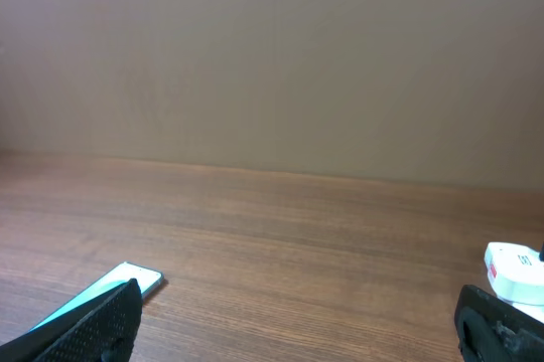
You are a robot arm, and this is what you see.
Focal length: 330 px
(1) Relative to the gripper, is the white adapter on the left? Write 1 for yes and 0 for no.
Solution: 0
(2) How far forward, along the gripper's axis, is the white adapter from the tips of the jaws? A rough figure will do.
Solution: 6 in
(3) is the phone on the gripper's right side
Write 1 for yes and 0 for no.
Solution: 0
